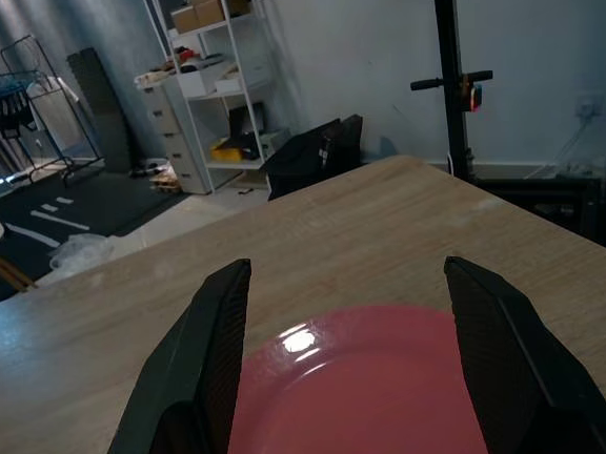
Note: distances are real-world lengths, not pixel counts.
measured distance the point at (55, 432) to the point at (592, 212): 130.3 centimetres
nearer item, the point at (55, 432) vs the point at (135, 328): the point at (55, 432)
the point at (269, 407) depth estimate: 29.4 centimetres
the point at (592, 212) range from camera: 116.6 centimetres
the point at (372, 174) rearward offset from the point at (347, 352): 28.9 centimetres
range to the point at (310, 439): 27.4 centimetres
